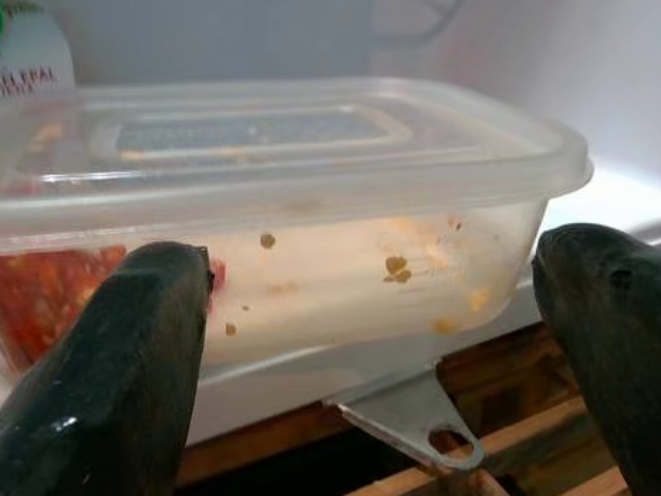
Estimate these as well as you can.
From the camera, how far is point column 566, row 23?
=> From the lens, point column 566, row 23 is about 30.9 cm away.
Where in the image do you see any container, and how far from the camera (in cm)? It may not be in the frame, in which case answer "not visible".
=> column 262, row 213, 14.4 cm
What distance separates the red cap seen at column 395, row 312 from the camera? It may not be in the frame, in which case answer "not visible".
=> not visible
